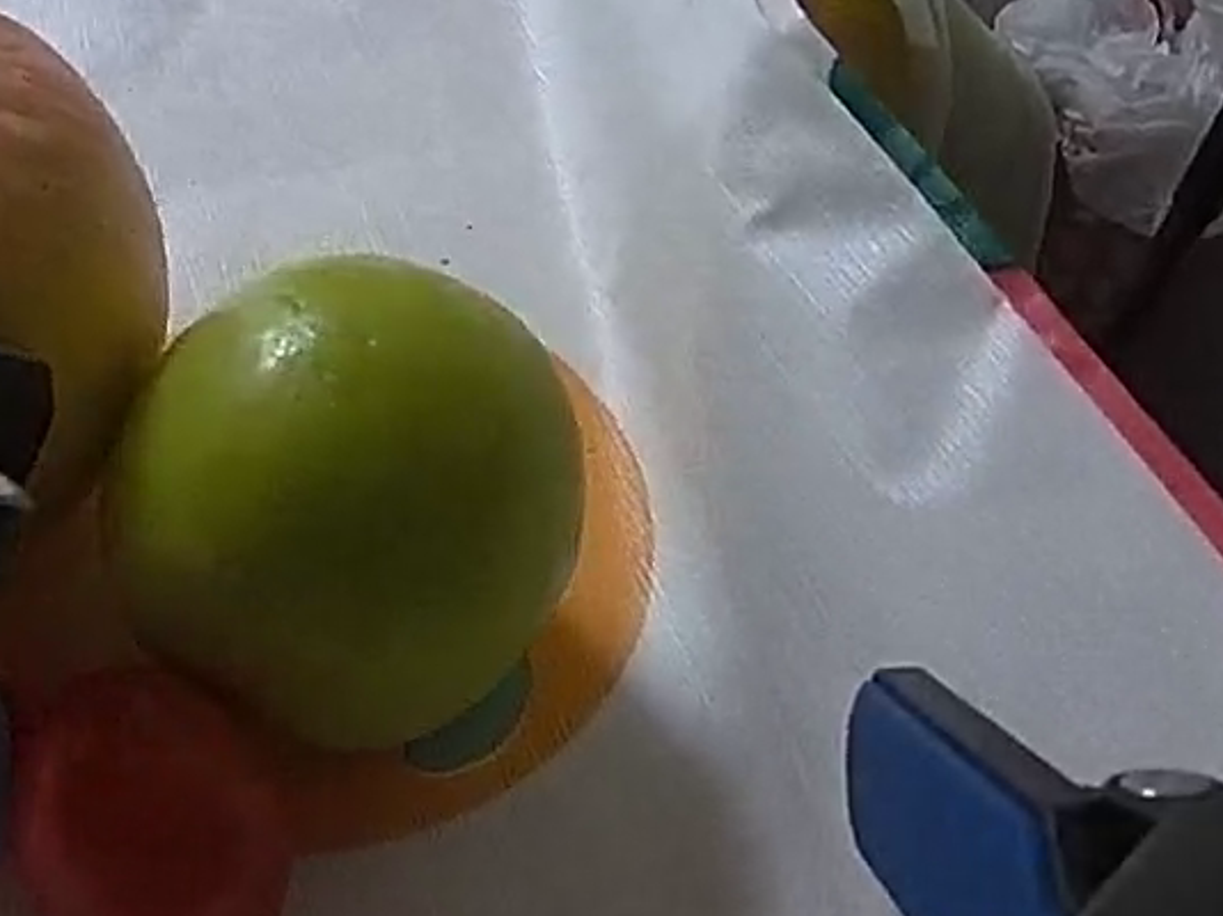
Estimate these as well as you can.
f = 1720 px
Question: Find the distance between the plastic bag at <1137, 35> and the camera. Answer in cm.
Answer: Approximately 73.5cm.

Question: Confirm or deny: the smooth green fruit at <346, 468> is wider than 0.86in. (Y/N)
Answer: Y.

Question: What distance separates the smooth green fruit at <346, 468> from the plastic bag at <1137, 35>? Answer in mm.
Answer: Approximately 675mm.

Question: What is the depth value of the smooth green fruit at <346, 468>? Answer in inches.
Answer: Approximately 6.6in.

